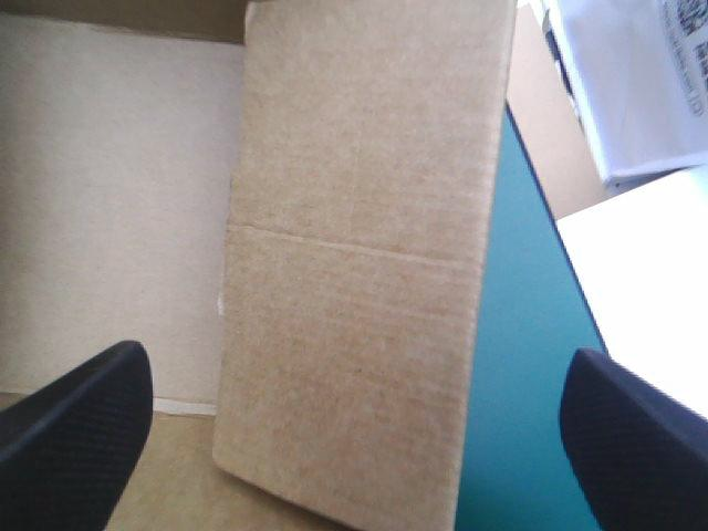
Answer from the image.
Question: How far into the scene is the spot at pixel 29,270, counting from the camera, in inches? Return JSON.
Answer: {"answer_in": 10.9}

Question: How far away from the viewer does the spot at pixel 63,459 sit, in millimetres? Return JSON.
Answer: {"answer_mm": 88}

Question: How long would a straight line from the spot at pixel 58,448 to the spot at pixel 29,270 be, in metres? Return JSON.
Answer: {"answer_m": 0.224}

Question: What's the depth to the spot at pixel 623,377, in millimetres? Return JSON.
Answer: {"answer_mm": 104}

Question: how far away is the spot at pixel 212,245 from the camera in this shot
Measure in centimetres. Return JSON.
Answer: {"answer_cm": 27.8}

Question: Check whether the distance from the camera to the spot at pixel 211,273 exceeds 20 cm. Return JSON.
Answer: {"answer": true}

